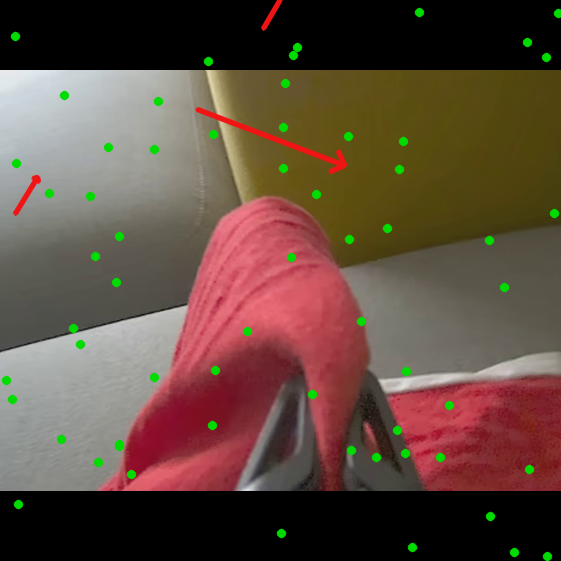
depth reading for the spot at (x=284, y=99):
428 millimetres
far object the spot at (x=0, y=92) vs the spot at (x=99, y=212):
the spot at (x=0, y=92)
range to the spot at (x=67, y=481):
289 millimetres
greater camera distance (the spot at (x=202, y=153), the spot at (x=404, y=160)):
the spot at (x=202, y=153)
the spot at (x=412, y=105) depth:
421 millimetres
